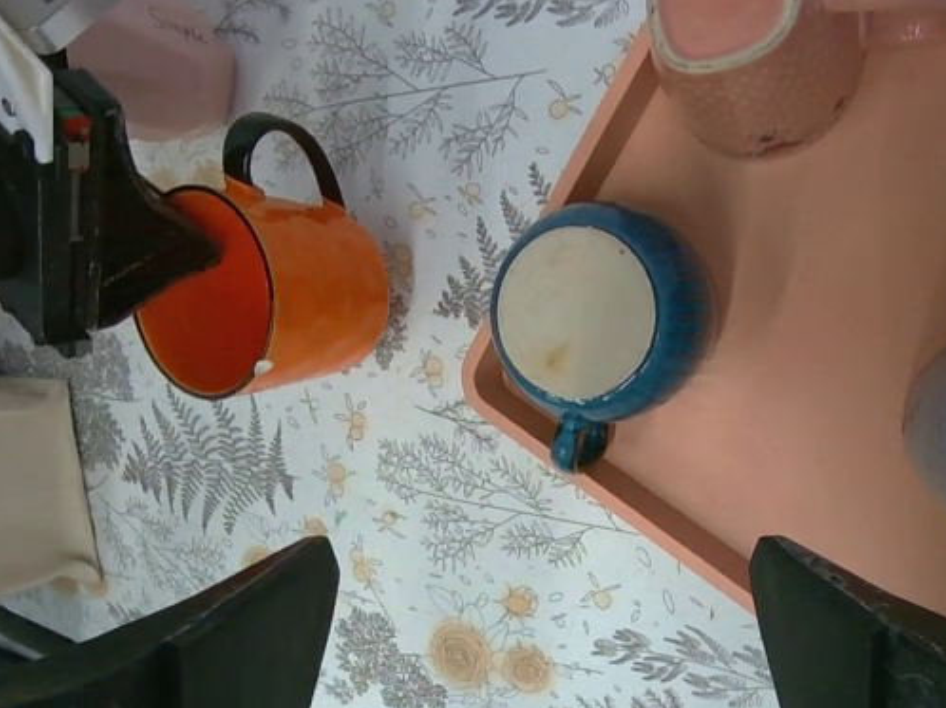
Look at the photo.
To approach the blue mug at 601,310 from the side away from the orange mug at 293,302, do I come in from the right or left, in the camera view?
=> Right
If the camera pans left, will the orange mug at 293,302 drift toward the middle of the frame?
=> Yes
